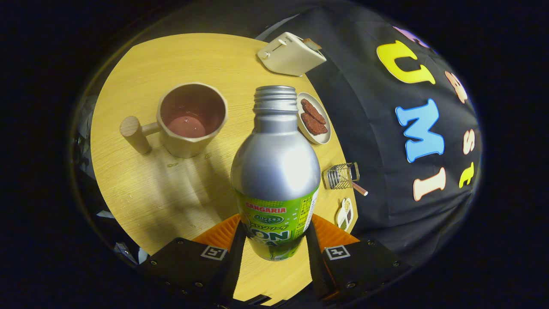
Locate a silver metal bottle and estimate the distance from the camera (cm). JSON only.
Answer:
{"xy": [275, 171], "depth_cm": 7.4}

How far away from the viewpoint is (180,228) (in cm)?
16.0

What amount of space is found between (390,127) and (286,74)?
1.861 ft

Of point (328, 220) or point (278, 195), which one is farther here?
point (328, 220)

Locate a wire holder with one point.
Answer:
(341, 176)

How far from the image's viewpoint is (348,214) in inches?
19.94

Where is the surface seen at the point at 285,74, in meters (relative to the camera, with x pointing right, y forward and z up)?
(0.032, 0.475, 0.406)

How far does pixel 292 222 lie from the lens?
8.9cm

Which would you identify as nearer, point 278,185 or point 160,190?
point 278,185

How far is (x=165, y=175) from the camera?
6.81 inches

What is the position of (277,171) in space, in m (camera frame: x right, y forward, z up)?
(0.000, 0.074, -0.007)

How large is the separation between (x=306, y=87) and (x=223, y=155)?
20.70 inches

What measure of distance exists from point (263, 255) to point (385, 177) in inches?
30.33

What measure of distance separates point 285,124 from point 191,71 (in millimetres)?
365

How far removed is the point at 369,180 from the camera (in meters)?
0.663

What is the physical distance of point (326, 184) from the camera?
441mm

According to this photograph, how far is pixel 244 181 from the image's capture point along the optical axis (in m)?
0.079

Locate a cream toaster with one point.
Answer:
(290,53)

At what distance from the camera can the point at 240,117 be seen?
0.294m

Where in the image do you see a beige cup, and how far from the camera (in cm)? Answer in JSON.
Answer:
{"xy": [193, 118], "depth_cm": 20.4}

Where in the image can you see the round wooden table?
(141, 189)

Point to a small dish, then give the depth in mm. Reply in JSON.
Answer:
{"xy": [345, 213], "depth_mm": 487}
